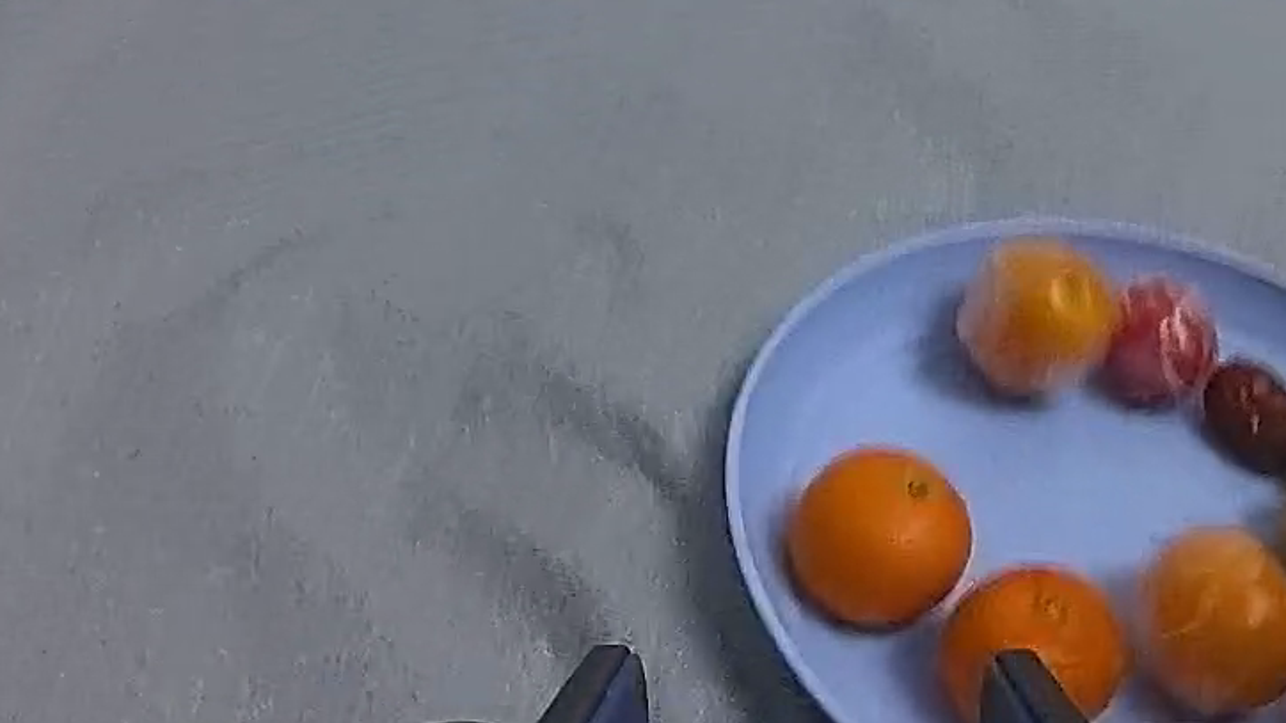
1. If someone viewed this photo upside down, would the small orange at pixel (874, 546) look higher than the red fruit at pixel (1160, 352) to them?
[1] no
[2] yes
[2] yes
2. With the camera looking straight north, which compass direction, west or east, leads from the small orange at pixel (874, 546) toward the red fruit at pixel (1160, 352)?
[1] east
[2] west
[1] east
3. If a card slides sideways across the lens and the red fruit at pixel (1160, 352) is still visible after the small orange at pixel (874, 546) is hidden, which side did the card come from, right or left?
[1] left
[2] right
[1] left
4. Swinging the camera right or left would put the light blue plate at pixel (1082, 482) farther from the centre of view. Which is it?
[1] right
[2] left
[2] left
5. If your eyes travel down the frame, which of the small orange at pixel (874, 546) or the red fruit at pixel (1160, 352) is the final one they meet?
[1] the red fruit
[2] the small orange
[2] the small orange
